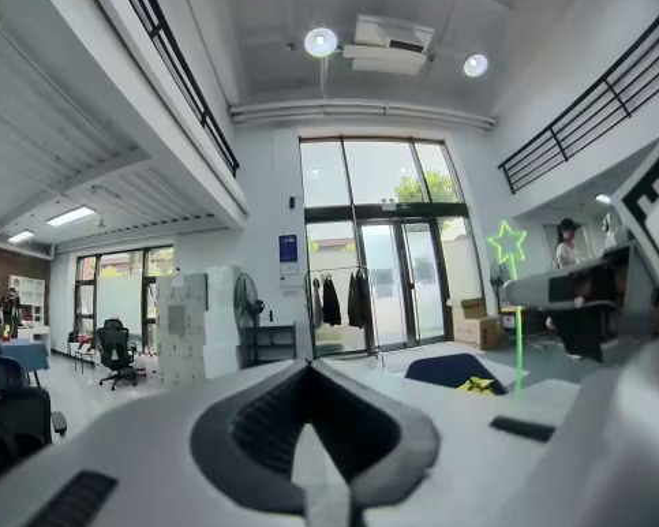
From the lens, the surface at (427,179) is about 4.24 meters away.
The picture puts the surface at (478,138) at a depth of 4.33 meters.
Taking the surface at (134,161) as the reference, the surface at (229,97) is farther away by 1.67 meters.
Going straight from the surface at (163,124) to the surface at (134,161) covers 0.58 meters.
